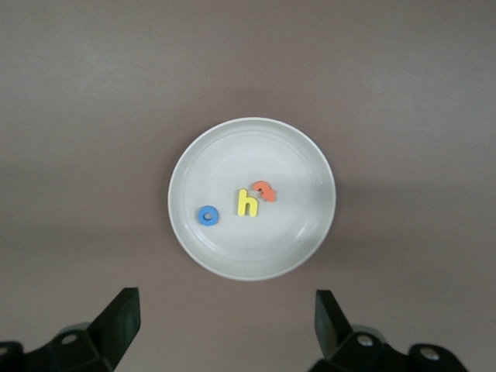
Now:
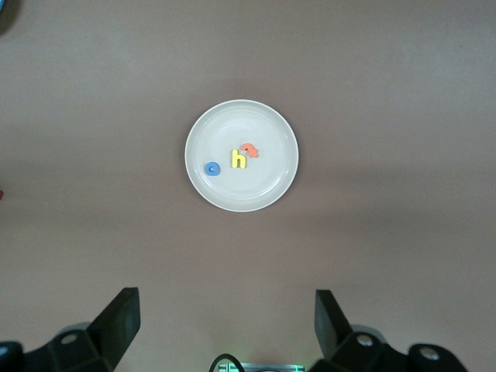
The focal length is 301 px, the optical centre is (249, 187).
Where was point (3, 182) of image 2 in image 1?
out of view
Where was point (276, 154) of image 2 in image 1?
[301, 197]
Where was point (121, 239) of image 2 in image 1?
[66, 316]
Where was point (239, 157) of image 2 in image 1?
[248, 201]
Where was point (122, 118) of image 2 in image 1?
[75, 139]
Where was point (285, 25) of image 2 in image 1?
[322, 15]
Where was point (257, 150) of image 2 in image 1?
[275, 191]
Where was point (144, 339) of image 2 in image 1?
out of view
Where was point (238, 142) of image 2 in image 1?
[247, 178]
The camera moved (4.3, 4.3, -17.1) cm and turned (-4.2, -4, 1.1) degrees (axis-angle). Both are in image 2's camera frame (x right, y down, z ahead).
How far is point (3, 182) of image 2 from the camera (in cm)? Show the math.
Same point in image 1: out of view, so can't triangulate
Depth by eye ≈ 56.6 cm
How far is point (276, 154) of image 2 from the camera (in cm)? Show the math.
Same point in image 1: (301, 197)
Lens distortion: small
With the camera's turn undone = (301, 197) rotated by (4.2, 4, -1.1) degrees = (323, 174)
Shift in x = 323 - 276 = 47 px
Pixels from centre = 323 - 249 = 74 px
Depth = (focal length * move right - pixels from centre * move ahead) / shift = (301 * 4.3 - 74 * (-17.1)) / 47 = (1294.3 - (-1265.4)) / 47 = 2559.7 / 47 = 54.5 cm
